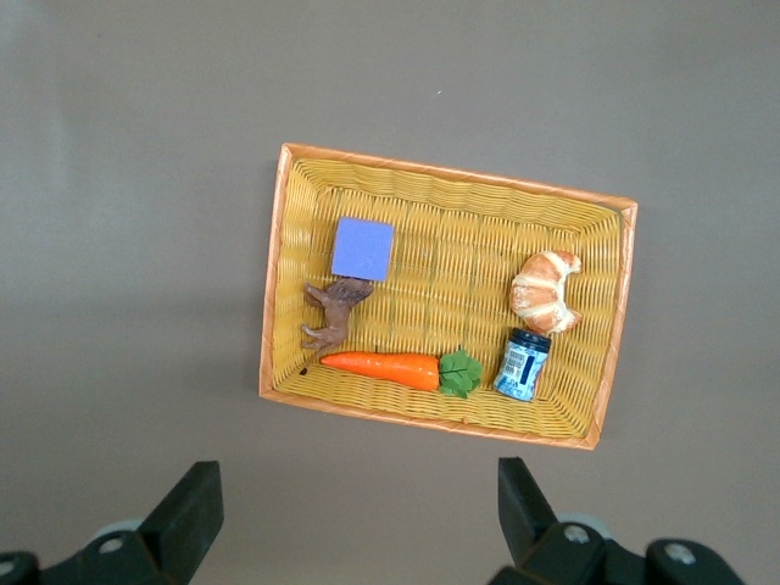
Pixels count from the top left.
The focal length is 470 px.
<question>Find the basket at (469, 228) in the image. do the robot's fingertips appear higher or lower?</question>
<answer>lower</answer>
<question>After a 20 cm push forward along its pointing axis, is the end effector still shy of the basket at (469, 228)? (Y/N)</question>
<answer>Y</answer>
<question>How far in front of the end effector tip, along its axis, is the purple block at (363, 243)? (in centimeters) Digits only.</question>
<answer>36.0</answer>
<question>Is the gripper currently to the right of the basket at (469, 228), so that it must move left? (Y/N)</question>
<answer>N</answer>
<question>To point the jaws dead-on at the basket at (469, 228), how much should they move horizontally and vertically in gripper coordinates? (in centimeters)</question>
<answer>10.8 to the right; 9.1 up</answer>
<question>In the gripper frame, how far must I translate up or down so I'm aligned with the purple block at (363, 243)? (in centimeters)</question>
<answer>7.4 up</answer>
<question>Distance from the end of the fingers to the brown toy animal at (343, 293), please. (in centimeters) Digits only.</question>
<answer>39.3</answer>
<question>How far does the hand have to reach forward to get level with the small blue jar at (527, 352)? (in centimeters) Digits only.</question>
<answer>37.3</answer>
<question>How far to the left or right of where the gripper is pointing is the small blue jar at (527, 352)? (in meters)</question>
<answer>0.169 to the right</answer>
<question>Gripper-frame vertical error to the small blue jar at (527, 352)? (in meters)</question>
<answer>0.051 down</answer>
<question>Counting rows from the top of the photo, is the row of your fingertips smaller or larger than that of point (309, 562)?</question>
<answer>smaller</answer>
